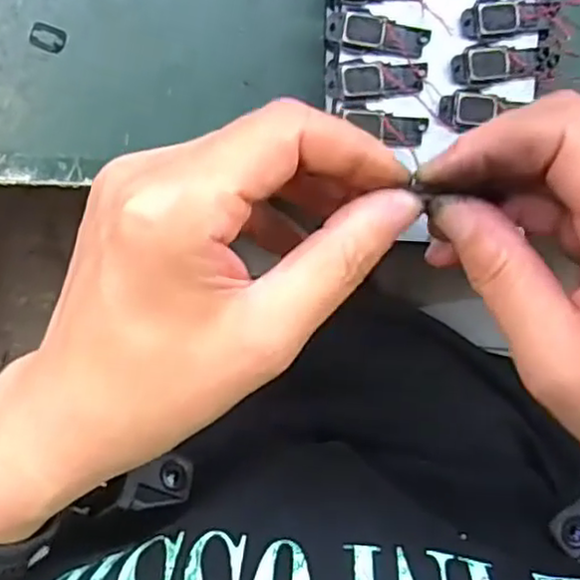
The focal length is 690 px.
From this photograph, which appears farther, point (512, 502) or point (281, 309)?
point (512, 502)

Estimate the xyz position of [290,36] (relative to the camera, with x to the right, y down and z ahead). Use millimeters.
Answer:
(0, -113, 300)

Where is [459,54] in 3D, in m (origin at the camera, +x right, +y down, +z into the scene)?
(0.068, -0.094, 0.265)

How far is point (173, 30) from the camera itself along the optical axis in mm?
298

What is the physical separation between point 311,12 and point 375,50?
0.172 ft

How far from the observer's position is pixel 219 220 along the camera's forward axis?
172 mm

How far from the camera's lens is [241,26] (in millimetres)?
299

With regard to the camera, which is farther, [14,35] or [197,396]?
[14,35]

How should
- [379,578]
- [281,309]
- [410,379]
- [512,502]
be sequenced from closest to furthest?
[281,309] → [379,578] → [512,502] → [410,379]

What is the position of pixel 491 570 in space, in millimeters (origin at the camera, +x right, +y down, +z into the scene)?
(66, 91, 228)

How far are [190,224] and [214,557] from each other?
11.5 cm

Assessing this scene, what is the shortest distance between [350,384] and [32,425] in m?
0.195

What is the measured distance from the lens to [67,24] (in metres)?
0.294

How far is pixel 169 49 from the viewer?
11.80 inches

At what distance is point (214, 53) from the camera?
0.301 m

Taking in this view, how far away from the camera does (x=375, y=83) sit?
0.264 meters

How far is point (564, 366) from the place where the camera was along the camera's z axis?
193mm

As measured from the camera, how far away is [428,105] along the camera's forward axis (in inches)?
10.48

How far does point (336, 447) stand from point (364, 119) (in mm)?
144

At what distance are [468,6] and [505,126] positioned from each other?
0.336 feet

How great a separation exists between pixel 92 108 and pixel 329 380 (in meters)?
0.177

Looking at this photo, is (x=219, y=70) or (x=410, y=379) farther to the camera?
(x=410, y=379)

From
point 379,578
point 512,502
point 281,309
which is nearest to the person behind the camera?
point 281,309
